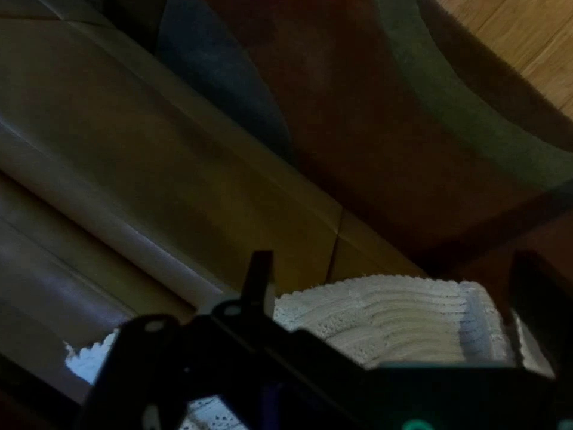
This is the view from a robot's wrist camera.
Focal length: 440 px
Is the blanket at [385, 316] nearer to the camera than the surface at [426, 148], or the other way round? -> Going with the blanket at [385, 316].
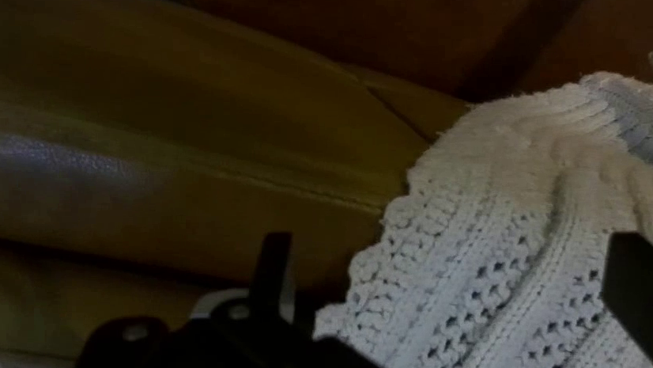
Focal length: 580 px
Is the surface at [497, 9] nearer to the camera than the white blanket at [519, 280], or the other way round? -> Going with the white blanket at [519, 280].
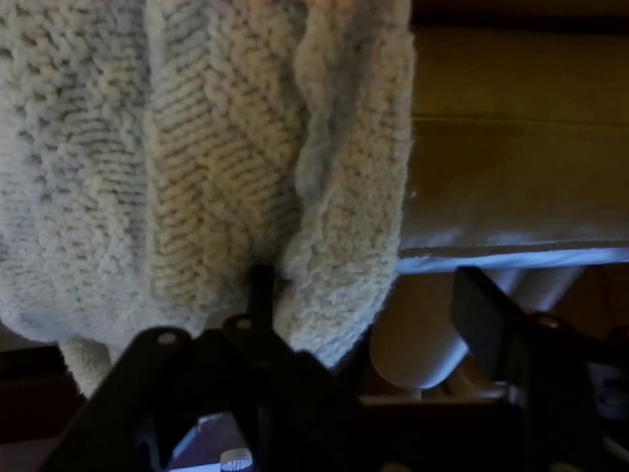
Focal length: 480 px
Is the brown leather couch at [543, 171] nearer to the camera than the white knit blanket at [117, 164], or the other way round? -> Going with the white knit blanket.
